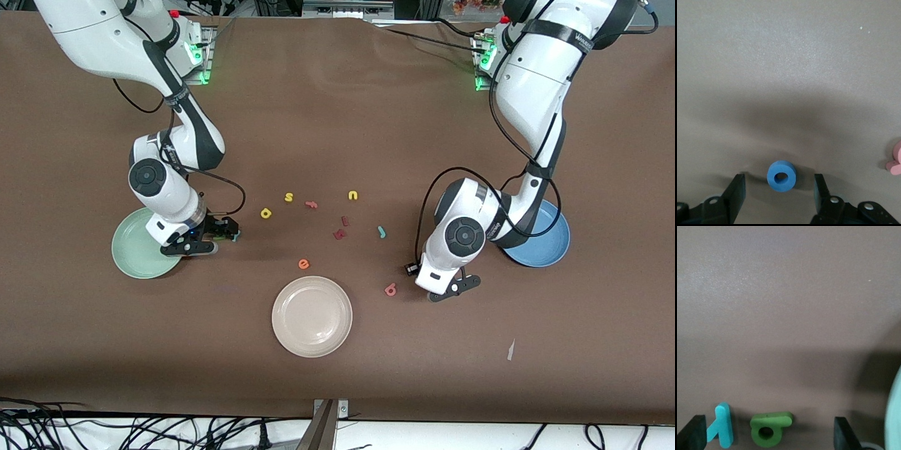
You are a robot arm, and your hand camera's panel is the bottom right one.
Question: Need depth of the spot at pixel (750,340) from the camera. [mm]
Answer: 168 mm.

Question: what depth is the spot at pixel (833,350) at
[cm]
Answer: 16.5 cm.

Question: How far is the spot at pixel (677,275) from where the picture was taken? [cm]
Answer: 16.8 cm.

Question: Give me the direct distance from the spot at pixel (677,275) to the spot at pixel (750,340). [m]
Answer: 0.076 m.

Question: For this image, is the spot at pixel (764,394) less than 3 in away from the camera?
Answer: No.

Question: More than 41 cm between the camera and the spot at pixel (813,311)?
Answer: No.

